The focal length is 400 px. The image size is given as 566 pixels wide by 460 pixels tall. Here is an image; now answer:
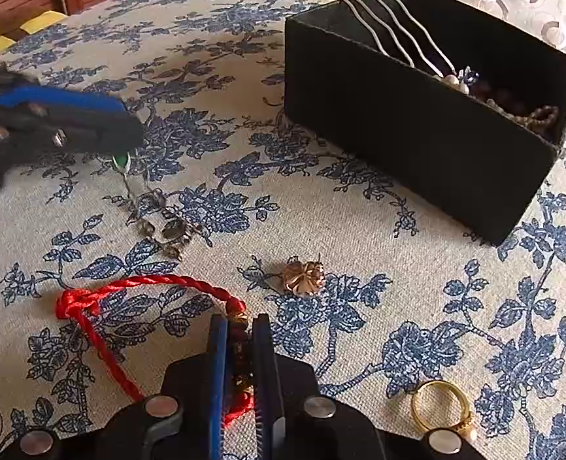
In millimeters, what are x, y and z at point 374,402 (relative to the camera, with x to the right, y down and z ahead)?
(30, 54, 118)

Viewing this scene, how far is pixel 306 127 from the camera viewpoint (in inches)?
7.89

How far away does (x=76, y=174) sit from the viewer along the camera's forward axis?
175 millimetres

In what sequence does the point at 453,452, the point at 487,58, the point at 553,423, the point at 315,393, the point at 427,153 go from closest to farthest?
the point at 453,452 → the point at 315,393 → the point at 553,423 → the point at 427,153 → the point at 487,58

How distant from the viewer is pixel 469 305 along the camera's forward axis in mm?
141

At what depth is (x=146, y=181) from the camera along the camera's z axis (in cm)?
17.3

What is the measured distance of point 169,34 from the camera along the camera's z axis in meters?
0.279

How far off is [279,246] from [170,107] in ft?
0.367

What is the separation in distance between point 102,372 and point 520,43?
0.271 metres

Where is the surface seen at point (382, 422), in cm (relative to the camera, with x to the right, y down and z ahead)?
(3.2, 6.0, 11.3)

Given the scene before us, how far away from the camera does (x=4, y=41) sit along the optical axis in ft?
1.531

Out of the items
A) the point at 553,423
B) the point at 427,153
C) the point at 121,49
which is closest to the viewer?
the point at 553,423

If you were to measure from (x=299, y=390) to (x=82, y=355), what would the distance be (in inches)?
3.06

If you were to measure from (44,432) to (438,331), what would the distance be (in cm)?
12.5

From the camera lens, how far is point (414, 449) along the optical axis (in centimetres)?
7.4

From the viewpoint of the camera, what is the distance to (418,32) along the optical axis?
0.232m

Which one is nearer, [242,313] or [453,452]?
[453,452]

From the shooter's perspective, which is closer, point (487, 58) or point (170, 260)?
point (170, 260)

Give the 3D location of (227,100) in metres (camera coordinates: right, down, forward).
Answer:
(-0.030, -0.073, 0.217)

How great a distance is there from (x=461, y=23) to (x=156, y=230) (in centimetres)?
21.9

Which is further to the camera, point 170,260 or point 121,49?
point 121,49

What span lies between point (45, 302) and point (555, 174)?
266mm

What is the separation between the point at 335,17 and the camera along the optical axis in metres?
0.187
